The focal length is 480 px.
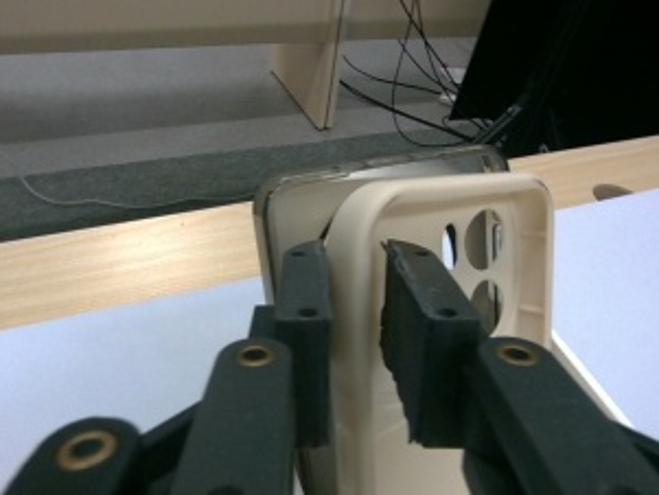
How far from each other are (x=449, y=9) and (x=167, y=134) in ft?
3.450

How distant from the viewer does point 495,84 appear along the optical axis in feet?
4.759

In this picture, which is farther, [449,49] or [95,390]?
[449,49]

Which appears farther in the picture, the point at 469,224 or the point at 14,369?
the point at 14,369

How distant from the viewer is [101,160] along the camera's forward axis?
149.9cm

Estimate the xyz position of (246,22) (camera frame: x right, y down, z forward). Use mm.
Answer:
(-252, -676, 1421)

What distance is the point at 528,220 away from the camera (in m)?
0.145

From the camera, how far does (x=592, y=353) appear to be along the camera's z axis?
0.915 ft

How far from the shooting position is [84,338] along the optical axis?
0.245m

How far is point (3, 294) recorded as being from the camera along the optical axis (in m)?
0.284

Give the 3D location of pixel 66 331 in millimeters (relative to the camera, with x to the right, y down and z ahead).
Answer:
(-139, 45, 247)

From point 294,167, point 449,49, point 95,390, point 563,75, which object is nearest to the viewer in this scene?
point 95,390

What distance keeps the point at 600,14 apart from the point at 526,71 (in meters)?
0.234

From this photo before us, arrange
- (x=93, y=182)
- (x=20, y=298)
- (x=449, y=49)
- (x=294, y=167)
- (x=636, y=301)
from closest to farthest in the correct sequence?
(x=20, y=298)
(x=636, y=301)
(x=93, y=182)
(x=294, y=167)
(x=449, y=49)

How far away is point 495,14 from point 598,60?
0.295m

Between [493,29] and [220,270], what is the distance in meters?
1.311

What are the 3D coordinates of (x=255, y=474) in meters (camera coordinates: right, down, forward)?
(-0.008, 0.024, 0.049)

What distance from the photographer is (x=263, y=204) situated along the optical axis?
0.108m

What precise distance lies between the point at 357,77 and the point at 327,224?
2.164m

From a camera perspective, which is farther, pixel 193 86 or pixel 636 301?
pixel 193 86

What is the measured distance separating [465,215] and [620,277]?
258 millimetres

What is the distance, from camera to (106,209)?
1.335 metres

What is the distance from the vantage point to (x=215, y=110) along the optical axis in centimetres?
181.2
